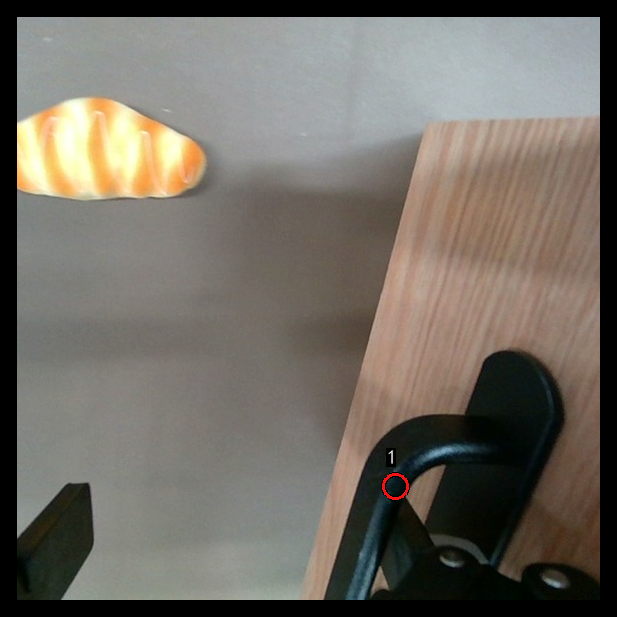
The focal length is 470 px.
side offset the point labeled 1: right: 4.9 cm
